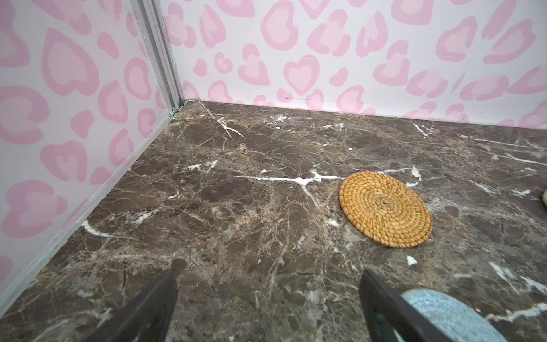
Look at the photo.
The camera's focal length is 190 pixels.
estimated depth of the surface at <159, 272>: 19 centimetres
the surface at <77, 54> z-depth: 26 centimetres
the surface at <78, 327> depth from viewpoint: 16 centimetres
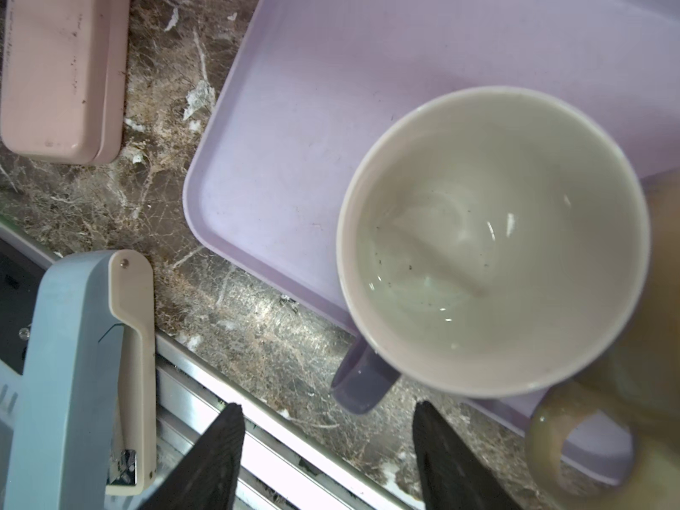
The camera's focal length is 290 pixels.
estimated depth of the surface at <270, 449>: 19 centimetres
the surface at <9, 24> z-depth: 18 centimetres
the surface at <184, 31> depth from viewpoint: 20 centimetres
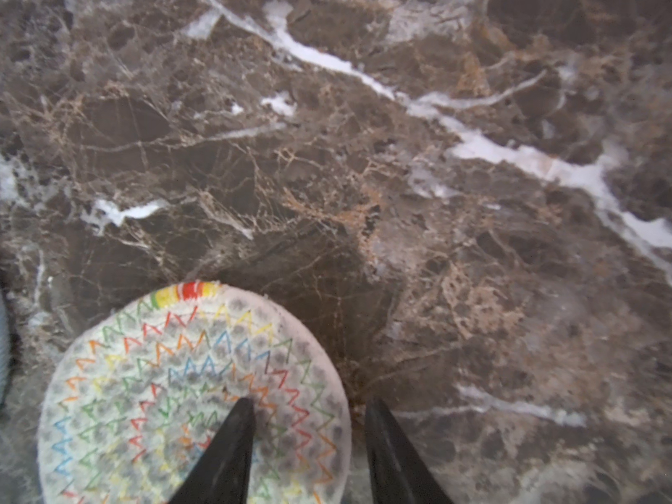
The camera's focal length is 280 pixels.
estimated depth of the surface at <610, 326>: 11 centimetres
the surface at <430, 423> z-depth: 11 centimetres
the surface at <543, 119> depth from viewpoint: 11 centimetres
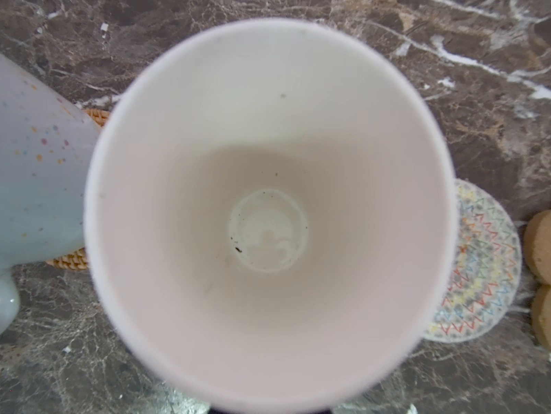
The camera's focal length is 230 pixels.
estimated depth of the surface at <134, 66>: 17 centimetres
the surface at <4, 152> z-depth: 7 centimetres
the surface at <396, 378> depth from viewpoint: 16 centimetres
